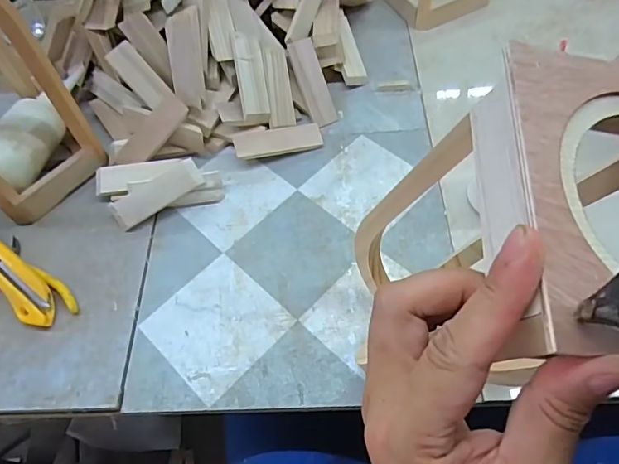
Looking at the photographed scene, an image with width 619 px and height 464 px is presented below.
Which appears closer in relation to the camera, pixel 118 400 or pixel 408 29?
pixel 118 400

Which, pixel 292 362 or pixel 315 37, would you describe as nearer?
pixel 292 362

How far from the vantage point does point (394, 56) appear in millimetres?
613

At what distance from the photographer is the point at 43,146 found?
50.9 cm

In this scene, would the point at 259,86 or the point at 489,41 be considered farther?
the point at 489,41

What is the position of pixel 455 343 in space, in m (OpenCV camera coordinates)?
(0.051, 0.039, 0.165)

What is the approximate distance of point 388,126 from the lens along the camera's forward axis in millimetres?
551

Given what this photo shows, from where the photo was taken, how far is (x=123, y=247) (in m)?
0.482

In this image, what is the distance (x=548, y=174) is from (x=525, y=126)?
0.020m

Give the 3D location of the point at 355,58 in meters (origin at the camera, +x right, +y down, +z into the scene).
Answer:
(0.057, -0.216, 0.584)

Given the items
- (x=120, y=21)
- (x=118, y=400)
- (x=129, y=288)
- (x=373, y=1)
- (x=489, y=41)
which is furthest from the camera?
(x=373, y=1)

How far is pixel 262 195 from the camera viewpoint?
0.507m

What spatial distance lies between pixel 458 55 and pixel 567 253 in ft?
1.676

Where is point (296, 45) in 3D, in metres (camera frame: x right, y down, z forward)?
(-0.015, -0.213, 0.538)

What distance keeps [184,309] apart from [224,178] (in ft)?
0.507

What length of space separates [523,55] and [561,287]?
9.7cm

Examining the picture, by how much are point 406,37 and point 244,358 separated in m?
0.470

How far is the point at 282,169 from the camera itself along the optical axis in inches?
20.70

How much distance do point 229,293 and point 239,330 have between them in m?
0.038

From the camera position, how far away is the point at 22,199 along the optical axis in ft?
1.574

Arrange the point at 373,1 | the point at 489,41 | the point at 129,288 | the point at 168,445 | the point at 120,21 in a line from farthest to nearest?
1. the point at 168,445
2. the point at 373,1
3. the point at 489,41
4. the point at 120,21
5. the point at 129,288

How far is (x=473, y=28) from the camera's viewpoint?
2.077ft

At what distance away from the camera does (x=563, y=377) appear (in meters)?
0.159
